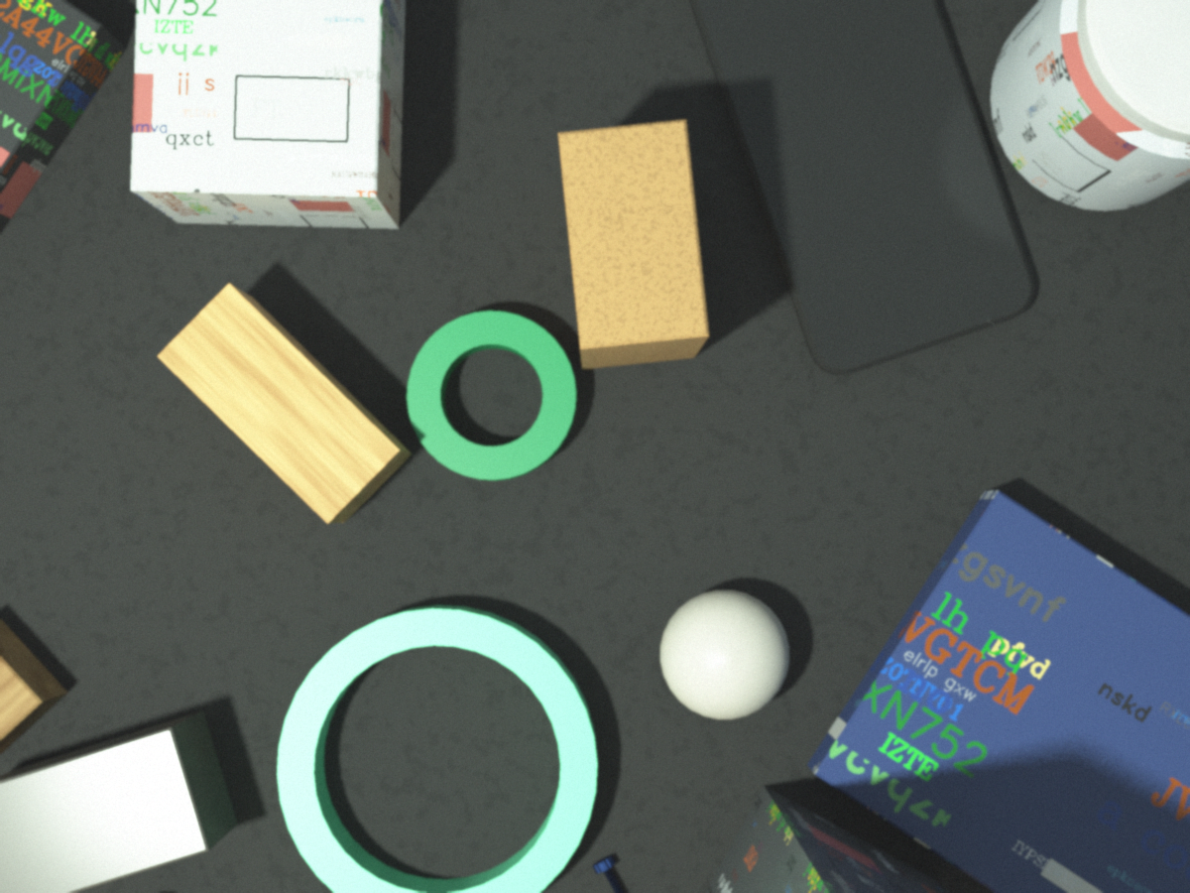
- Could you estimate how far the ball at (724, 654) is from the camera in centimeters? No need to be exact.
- ~63 centimeters.
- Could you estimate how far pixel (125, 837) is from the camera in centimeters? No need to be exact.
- ~62 centimeters.
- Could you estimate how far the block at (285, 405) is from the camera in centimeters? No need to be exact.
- ~63 centimeters.
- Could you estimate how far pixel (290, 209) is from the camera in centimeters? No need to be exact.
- ~63 centimeters.
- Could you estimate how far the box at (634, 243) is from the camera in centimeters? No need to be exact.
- ~58 centimeters.
